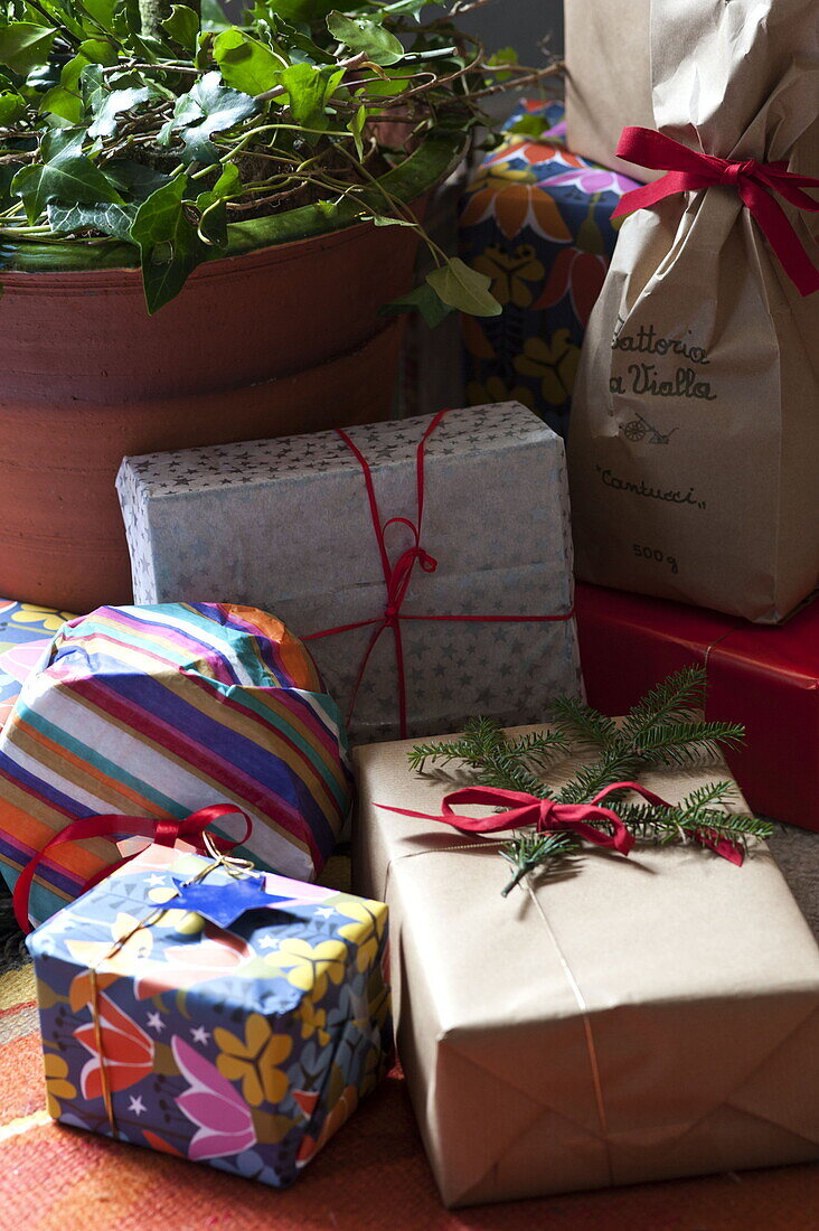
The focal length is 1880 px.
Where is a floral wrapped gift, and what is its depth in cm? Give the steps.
Pixel: (212, 1011)
Endpoints: (37, 986), (389, 1037)
Apparent size = √((389 − 37)² + (1037 − 986)²) = 356 px
Physical size ≈ 16.0 cm
Distance = focal length × physical size ÷ apparent size = 1880 × 16.0 ÷ 356 = 84.5 cm
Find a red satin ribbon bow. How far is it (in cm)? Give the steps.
Pixel: (555, 816)
Endpoints: (376, 804), (741, 851)
Apparent size = √((741 − 376)² + (851 − 804)²) = 368 px
Physical size ≈ 17.8 cm
Distance = focal length × physical size ÷ apparent size = 1880 × 17.8 ÷ 368 = 90.9 cm
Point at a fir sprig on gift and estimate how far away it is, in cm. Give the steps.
Pixel: (609, 766)
Endpoints: (412, 766), (732, 783)
Apparent size = √((732 − 412)² + (783 − 766)²) = 320 px
Physical size ≈ 16.6 cm
Distance = focal length × physical size ÷ apparent size = 1880 × 16.6 ÷ 320 = 97.5 cm
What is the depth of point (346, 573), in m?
1.049
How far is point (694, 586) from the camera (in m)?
1.111
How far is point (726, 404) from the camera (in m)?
1.058
